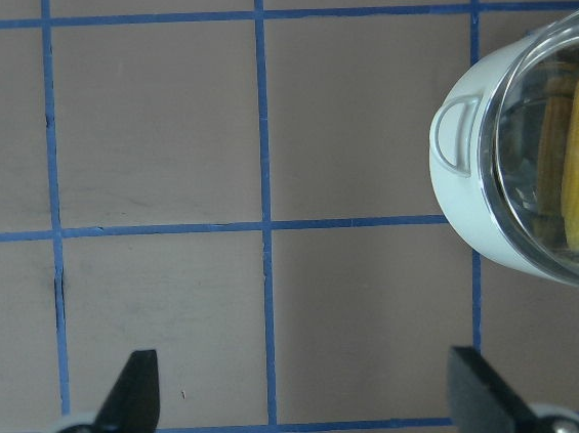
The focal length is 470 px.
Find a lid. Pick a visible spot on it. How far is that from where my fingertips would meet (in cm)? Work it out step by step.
Where the fingertips would meet: pixel (298, 358), depth ≈ 16.0 cm
Lid: pixel (536, 146), depth ≈ 50.5 cm
Forward = object depth − fingertip depth = 50.5 − 16.0 = 34.5 cm
Right of the fingertips ≈ 27.9 cm
Down from the fingertips ≈ -10.1 cm
Straight-line distance = √(forward² + right² + down²) = √(34.5² + 27.9² + (-10.1)²) = 45.5 cm
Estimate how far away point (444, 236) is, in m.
0.545
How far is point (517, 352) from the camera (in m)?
0.551
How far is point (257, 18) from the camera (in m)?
0.535
